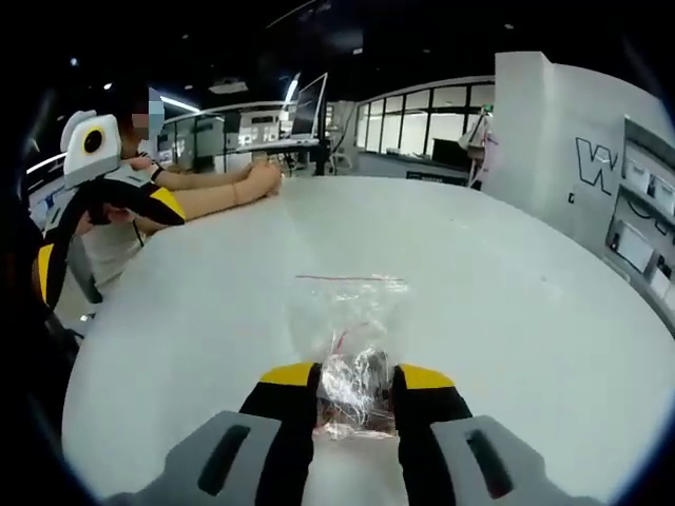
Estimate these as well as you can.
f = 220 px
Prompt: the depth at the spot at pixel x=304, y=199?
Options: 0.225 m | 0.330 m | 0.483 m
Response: 0.483 m

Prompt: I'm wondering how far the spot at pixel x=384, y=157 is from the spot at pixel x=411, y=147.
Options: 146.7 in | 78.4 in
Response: 78.4 in

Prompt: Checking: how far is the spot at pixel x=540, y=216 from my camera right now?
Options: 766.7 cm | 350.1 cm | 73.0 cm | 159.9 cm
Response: 159.9 cm

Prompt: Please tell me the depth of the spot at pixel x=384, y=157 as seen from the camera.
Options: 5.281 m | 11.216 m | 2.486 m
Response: 2.486 m

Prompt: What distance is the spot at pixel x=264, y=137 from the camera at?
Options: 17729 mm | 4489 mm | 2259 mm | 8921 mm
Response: 4489 mm

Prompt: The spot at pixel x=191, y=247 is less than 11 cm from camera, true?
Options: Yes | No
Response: No

